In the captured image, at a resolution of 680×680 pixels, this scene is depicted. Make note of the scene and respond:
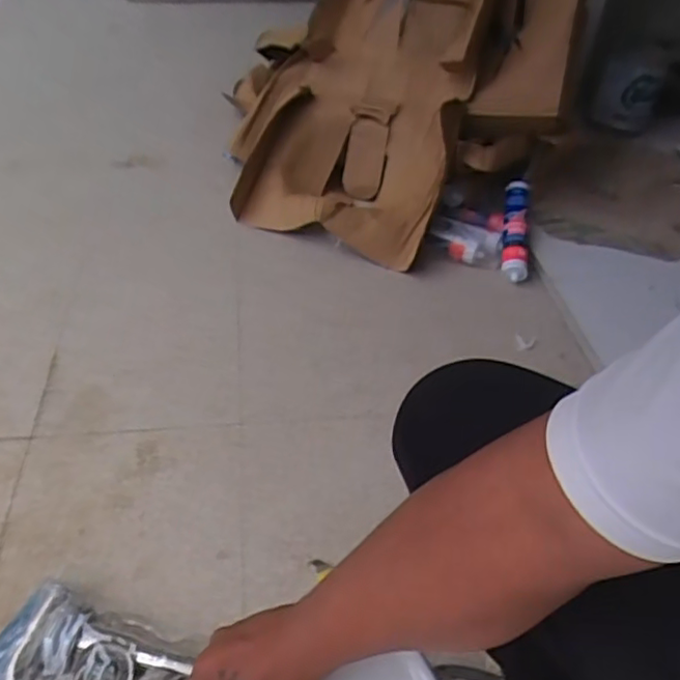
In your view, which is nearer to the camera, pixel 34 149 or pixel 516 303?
pixel 516 303

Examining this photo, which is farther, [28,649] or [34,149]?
[34,149]

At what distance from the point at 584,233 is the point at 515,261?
0.276m

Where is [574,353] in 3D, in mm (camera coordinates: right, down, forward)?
(429, 26, 1129)

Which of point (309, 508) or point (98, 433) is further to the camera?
point (98, 433)

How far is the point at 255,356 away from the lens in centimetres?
108.8

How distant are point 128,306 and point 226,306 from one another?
0.606ft

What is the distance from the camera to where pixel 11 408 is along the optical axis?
97.3 cm

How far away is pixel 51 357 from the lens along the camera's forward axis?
3.530 feet

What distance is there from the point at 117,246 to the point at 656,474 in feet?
4.249

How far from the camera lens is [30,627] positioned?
2.226 ft

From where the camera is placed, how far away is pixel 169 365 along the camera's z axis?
1.042m

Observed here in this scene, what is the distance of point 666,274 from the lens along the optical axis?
4.300 ft

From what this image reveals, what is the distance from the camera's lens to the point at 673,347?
0.275 meters

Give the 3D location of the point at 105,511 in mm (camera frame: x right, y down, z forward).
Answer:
(-322, 235, 847)

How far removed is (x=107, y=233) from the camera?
138.6 cm

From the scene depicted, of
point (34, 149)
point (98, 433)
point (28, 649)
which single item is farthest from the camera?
point (34, 149)

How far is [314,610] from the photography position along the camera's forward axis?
430mm

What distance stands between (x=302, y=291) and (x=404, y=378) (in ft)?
1.028

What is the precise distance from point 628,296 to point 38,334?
3.790ft

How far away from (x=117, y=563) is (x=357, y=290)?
2.171 feet

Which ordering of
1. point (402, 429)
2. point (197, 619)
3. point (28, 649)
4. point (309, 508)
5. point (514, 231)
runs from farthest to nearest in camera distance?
point (514, 231) → point (309, 508) → point (197, 619) → point (28, 649) → point (402, 429)

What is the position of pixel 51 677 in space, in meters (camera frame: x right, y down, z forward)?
(-0.296, 0.346, 0.633)
